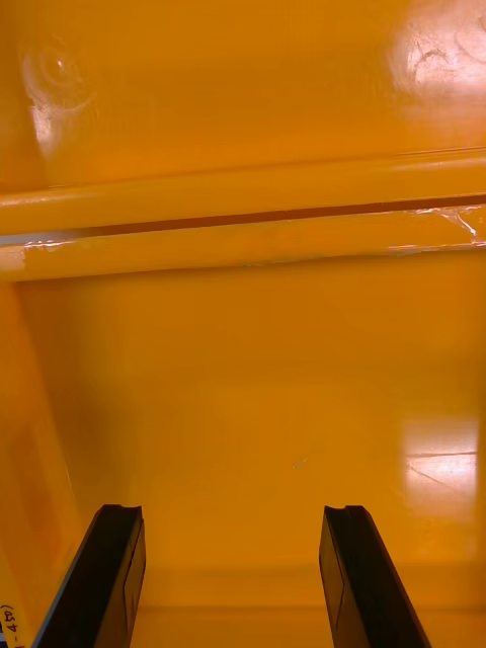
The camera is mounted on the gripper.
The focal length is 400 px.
Q: What's the z-distance of the bare bin floor seen at (254, 406) from the camera in metres? Use a full sentence.
A: The bare bin floor seen at (254, 406) appears at a camera distance of 0.246 meters.
Q: Measure the straight-line distance from the spot at (177, 78) to the bare bin floor seen at (254, 406). Report lengths in metres. Use a full sentence.
A: Taking depth into account, the spot at (177, 78) and the bare bin floor seen at (254, 406) are 0.183 meters apart.
Q: Depth to the spot at (177, 78), please. Report lengths in metres. Use a full sentence.
A: The image puts the spot at (177, 78) at a depth of 0.192 meters.
Q: In this picture, how far from the camera is the spot at (119, 331) in metres? Use a full sentence.
A: In this image, the depth of the spot at (119, 331) is roughly 0.236 meters.
Q: Taking depth into account, what's the distance between the spot at (119, 331) and the spot at (408, 545) in metres? Use a full sentence.
A: In the real scene, the spot at (119, 331) and the spot at (408, 545) are separated by 0.240 meters, point to point.
